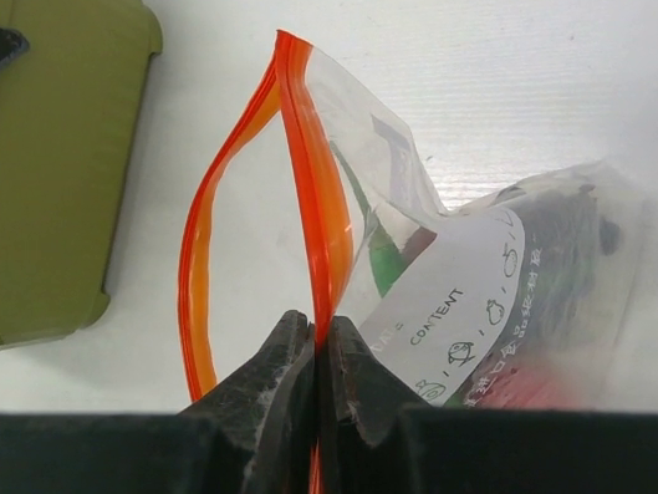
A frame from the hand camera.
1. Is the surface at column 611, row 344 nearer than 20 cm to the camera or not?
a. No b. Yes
a. No
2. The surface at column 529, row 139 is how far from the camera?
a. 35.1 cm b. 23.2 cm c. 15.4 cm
a. 35.1 cm
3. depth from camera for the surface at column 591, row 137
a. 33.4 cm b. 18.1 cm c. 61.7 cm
a. 33.4 cm
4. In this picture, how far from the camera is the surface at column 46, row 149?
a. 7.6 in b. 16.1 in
b. 16.1 in
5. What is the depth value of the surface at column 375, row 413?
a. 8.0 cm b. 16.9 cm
a. 8.0 cm
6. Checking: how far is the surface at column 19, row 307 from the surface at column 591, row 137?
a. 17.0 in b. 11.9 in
a. 17.0 in
